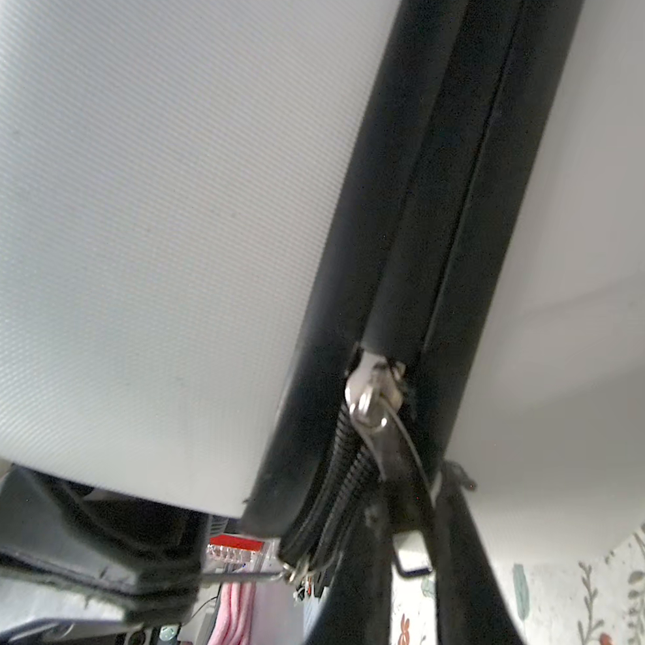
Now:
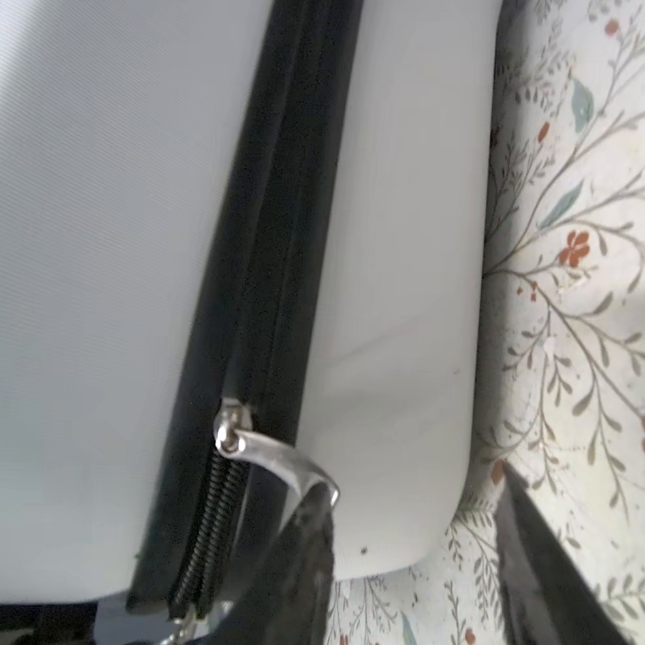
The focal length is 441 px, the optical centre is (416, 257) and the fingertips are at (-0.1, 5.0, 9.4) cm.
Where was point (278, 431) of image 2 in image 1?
[423, 413]
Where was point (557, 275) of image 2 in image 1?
out of view
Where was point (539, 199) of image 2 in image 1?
out of view
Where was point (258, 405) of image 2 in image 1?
[407, 373]
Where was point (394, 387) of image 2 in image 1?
[596, 369]
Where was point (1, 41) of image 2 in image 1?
out of view
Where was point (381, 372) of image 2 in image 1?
[580, 343]
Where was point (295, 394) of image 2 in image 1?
[459, 367]
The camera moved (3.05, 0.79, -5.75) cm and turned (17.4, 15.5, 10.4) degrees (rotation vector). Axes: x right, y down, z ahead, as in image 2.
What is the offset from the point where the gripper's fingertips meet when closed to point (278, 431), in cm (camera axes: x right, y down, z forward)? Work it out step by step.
Same point in image 1: (423, 413)
Lens distortion: small
Corrected for the turn = (423, 413) rotated by (-17.4, -15.5, -10.4) degrees = (340, 602)
Parallax in y = 602 − 431 = 171 px
Pixels from centre = 602 − 257 = 345 px
Depth = (focal length × move down − pixels from centre × move ahead) / parallax = (441 × 0.79 − 345 × (-5.75)) / 171 = (348.39 − (-1983.75)) / 171 = 2332.14 / 171 = 13.6 cm
Right of the camera ≈ -4.3 cm
Down from the camera ≈ 5.0 cm
From the fingertips = (right, down, depth) − fingertips = (-4.3, 5.0, 13.6) − (-0.1, 5.0, 9.4) = (-4.2, 0.0, 4.2) cm
Is that point where the fingertips would close? no
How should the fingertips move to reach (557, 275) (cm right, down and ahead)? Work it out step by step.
Same point in image 1: out of view, so can't triangulate
Estimated depth ≈ 18.7 cm
Right of the camera = (x − centre x) × depth / focal length = (557 − 416) × 18.7 / 441 = 6.0 cm
Down from the camera = (y − centre y) × depth / focal length = (275 − 257) × 18.7 / 441 = 0.8 cm
From the fingertips = (right, down, depth) − fingertips = (6.0, 0.8, 18.7) − (-0.1, 5.0, 9.4) = (6.1, -4.2, 9.3) cm
Is that point where the fingertips would close? no
